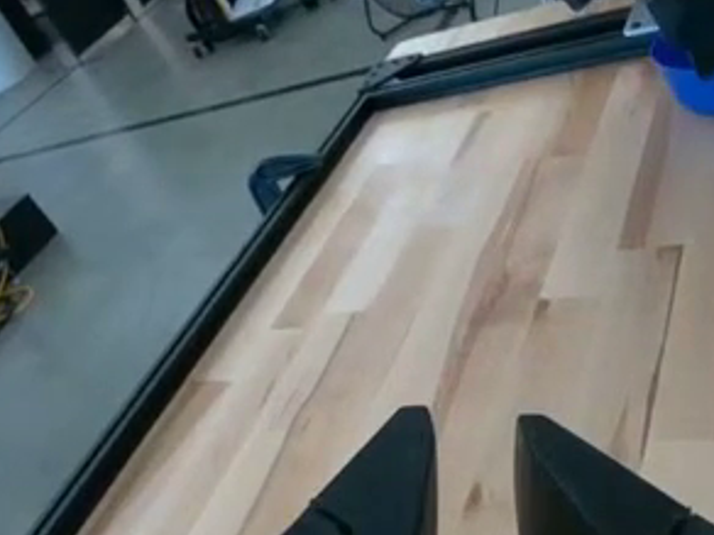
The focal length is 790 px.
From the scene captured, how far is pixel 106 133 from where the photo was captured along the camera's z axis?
4511mm

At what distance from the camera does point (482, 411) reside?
1.485ft

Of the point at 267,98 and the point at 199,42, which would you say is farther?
the point at 199,42

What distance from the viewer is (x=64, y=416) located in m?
2.424

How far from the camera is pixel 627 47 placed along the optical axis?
0.714 meters

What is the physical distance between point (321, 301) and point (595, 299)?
22.2cm

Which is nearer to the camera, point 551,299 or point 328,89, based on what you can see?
point 551,299

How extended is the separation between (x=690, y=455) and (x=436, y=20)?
3.465 metres

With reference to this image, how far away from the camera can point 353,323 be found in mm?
579

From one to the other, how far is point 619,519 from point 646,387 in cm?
36.9

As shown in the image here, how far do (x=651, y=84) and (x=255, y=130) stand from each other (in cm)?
303.8

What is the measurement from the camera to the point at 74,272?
3.232m

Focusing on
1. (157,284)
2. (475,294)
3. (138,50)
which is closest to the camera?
(475,294)

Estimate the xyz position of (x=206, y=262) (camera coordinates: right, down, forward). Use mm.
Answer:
(-517, -14, 2796)

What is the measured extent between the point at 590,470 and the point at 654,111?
1.971 feet

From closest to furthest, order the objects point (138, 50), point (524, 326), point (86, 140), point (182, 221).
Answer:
point (524, 326), point (182, 221), point (86, 140), point (138, 50)

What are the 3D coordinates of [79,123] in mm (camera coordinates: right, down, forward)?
(-1632, -848, 4838)

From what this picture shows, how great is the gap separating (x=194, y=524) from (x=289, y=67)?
3749mm

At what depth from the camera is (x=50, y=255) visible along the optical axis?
3.488 m

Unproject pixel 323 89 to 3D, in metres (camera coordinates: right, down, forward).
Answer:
(-0.142, -0.800, 3.632)

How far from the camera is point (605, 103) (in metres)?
0.666

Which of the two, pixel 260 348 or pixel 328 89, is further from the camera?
pixel 328 89

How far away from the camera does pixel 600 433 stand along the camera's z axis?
1.321 feet
